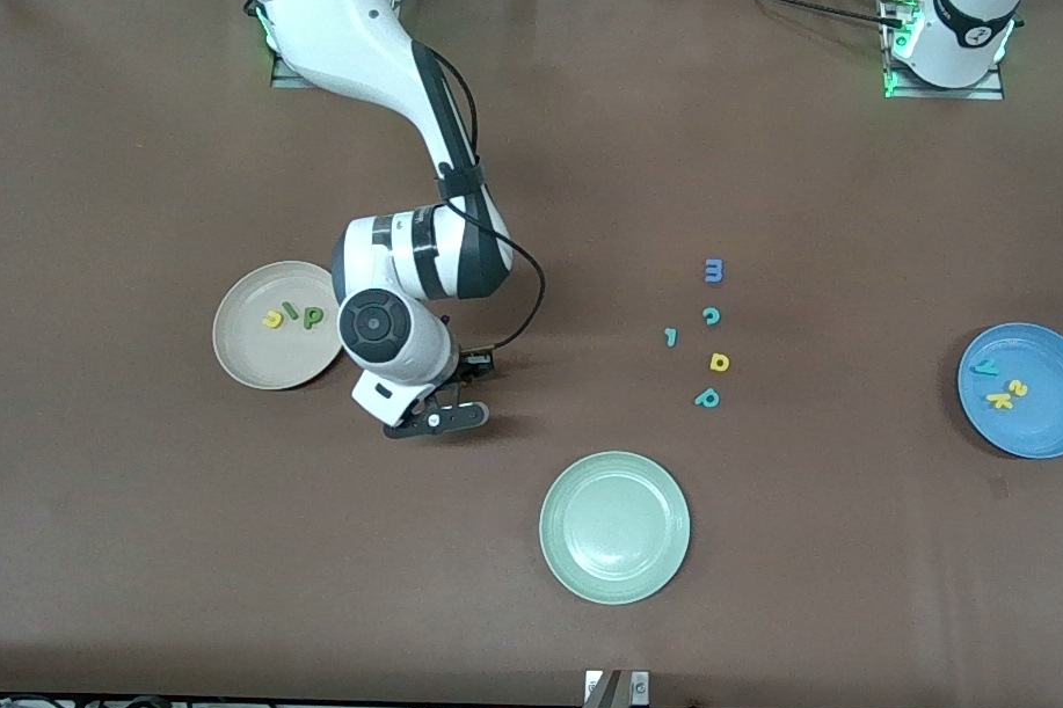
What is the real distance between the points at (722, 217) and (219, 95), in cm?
85.8
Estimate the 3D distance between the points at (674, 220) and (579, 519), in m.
0.481
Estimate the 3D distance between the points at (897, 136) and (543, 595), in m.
0.897
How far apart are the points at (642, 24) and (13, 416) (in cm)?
113.5
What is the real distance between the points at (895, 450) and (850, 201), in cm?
39.7
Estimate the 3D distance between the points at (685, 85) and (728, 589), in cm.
79.9
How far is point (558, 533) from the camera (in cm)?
101.9
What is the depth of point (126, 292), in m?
1.141
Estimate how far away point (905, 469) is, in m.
1.053
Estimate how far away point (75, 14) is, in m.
1.300
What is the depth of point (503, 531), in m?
1.029
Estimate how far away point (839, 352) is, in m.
1.110
